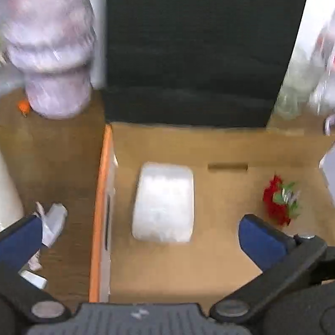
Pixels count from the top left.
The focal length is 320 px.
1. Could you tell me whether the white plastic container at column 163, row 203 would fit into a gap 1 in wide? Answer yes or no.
No.
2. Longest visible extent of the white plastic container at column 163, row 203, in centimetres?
Probably 9.3 cm.
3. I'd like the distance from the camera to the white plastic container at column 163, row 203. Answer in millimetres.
336 mm or so.
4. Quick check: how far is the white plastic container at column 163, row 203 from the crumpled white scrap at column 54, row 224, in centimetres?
13.4 cm
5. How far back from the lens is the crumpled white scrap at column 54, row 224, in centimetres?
It's roughly 35.7 cm from the lens.
